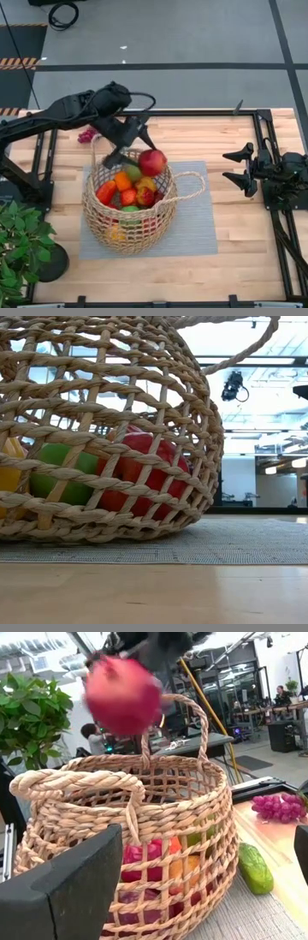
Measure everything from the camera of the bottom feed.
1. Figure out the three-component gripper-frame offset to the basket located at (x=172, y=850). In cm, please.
3cm to the left, 9cm down, 13cm forward
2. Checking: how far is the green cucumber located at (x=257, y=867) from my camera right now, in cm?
40cm
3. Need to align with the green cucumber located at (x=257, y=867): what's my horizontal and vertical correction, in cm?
9cm to the right, 20cm down
